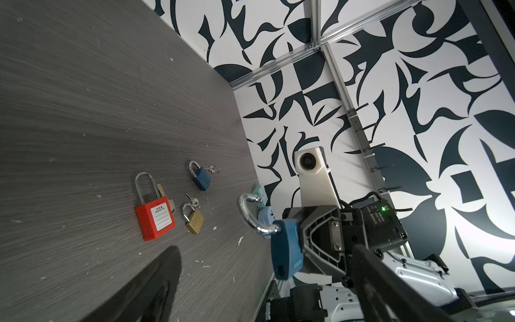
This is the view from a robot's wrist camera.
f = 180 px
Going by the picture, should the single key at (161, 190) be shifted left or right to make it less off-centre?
right
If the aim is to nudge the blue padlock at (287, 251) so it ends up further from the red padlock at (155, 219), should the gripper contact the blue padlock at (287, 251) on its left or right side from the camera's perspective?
left
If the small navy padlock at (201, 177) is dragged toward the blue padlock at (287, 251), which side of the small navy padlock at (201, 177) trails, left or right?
left
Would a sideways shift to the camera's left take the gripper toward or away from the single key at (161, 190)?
toward
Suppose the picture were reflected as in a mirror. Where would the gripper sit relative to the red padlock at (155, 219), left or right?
left
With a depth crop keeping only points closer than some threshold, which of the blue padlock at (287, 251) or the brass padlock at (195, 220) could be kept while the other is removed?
the blue padlock
